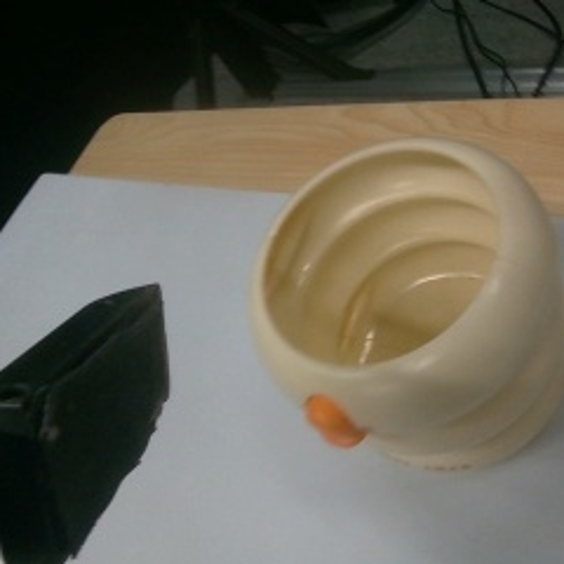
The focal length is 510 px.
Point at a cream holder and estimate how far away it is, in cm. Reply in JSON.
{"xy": [410, 309], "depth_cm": 23.7}
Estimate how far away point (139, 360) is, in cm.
7.9
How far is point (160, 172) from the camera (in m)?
0.46
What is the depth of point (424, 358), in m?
0.14
